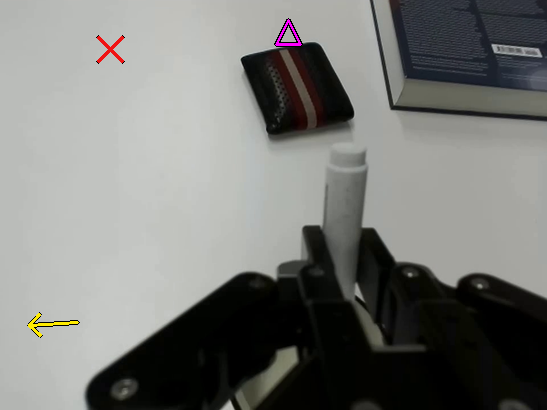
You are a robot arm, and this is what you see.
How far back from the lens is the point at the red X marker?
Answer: about 0.448 metres
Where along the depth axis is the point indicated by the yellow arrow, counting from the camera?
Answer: about 0.304 metres
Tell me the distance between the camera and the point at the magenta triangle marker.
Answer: about 0.496 metres
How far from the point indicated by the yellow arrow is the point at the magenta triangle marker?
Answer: about 0.402 metres
